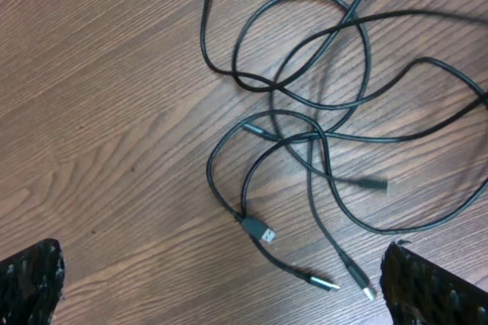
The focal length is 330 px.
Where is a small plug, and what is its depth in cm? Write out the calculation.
Position in the image: (254, 227)
Edge pixels: (241, 221), (273, 237)
Size in the image = sqrt((273 - 241)^2 + (237 - 221)^2) = 36 px
Physical size ≈ 3.6 cm
Distance from the camera = focal length * physical size / size in the image = 330 * 3.6 / 36 = 33.0 cm
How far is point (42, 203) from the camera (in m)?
0.375
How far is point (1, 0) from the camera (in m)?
0.392
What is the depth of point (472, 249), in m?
0.311
